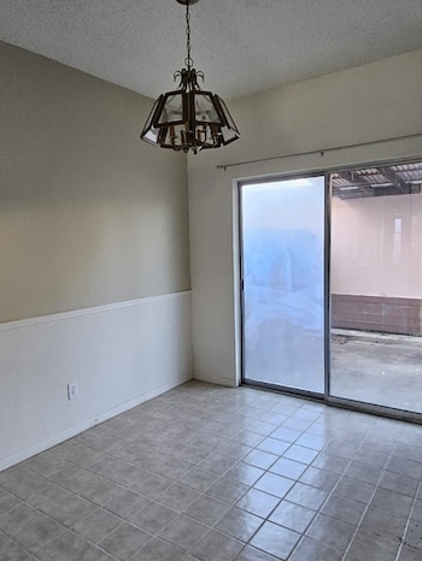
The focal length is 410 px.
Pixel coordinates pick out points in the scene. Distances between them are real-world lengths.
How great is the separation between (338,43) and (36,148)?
2189 mm

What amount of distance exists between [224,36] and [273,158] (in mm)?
1153

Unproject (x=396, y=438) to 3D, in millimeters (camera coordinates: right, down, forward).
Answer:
(1339, 1150, 2918)

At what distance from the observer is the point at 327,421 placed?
10.6 ft

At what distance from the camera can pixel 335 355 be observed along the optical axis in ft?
13.8

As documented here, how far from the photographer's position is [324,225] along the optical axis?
3504 millimetres

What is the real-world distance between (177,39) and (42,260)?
5.79ft

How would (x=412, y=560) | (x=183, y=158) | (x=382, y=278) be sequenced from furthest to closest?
(x=183, y=158) → (x=382, y=278) → (x=412, y=560)

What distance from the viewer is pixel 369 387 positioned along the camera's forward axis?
3724 mm

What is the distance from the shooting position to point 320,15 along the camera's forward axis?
2.45 m

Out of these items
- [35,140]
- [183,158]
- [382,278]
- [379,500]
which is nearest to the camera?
[379,500]

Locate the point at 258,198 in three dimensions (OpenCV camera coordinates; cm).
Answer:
(46, -78, 390)

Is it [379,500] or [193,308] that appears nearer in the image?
[379,500]

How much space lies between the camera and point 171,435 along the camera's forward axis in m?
3.07

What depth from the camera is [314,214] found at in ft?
11.7

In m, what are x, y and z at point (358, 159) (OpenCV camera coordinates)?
(1.15, -0.94, 3.18)

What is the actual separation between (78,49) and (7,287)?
1.68 meters

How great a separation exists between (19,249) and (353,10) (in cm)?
257

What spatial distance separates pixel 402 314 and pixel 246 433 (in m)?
1.72

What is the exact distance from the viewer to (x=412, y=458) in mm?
2654

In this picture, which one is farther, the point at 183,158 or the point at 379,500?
the point at 183,158

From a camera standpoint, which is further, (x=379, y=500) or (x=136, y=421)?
(x=136, y=421)

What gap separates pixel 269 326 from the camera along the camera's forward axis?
399cm
